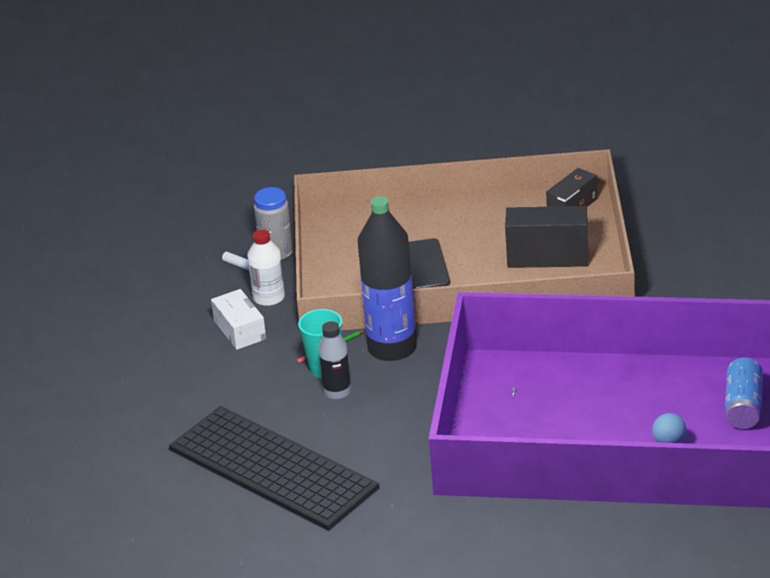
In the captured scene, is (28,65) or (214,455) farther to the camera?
(28,65)

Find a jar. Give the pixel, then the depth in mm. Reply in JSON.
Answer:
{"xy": [744, 393], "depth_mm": 4400}

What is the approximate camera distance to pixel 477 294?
4581mm

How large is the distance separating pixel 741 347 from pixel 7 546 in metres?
1.299

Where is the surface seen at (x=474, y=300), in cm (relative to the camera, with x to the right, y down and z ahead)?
(15.6, 2.0, 458.3)

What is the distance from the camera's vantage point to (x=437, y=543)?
13.935ft

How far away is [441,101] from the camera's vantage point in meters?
5.319

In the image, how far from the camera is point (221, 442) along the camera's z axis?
4.467m

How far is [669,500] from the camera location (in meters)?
4.280

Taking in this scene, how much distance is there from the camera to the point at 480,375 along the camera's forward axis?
4.587 metres

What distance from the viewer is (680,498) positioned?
14.025 ft

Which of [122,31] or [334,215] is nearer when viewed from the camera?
[334,215]

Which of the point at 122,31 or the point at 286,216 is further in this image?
the point at 122,31

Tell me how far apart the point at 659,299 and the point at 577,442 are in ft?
1.336

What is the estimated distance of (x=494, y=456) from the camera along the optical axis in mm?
4276

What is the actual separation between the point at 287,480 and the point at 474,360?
0.446m

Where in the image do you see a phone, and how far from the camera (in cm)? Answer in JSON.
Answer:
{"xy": [428, 264], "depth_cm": 484.9}

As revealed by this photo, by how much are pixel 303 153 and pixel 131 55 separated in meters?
0.559

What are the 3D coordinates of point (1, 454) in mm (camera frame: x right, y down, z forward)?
(-657, 282, 4510)
